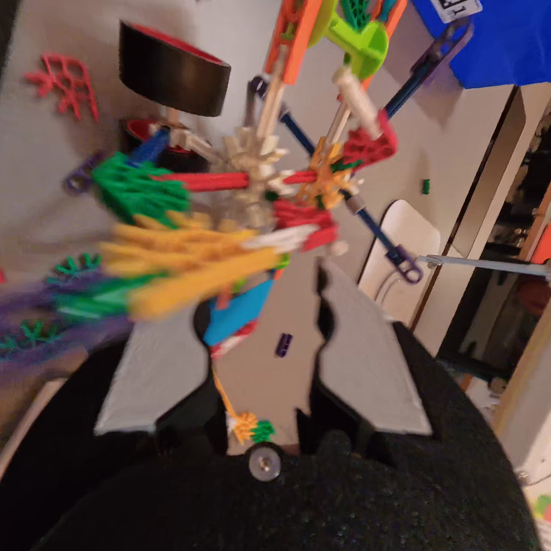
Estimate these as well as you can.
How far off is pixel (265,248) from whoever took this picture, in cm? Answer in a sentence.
The depth is 9.6cm.
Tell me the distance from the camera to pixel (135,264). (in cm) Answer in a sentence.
It's 9.4cm away.
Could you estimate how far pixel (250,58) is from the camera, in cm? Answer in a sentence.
I'd estimate 17.8cm.
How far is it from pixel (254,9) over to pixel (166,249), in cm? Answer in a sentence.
My estimate is 17.8cm.
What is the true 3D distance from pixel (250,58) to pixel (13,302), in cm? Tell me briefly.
approx 19.0cm
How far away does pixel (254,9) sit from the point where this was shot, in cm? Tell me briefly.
Roughly 17.2cm from the viewpoint.
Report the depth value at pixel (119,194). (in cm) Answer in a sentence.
It's roughly 8.7cm from the lens.
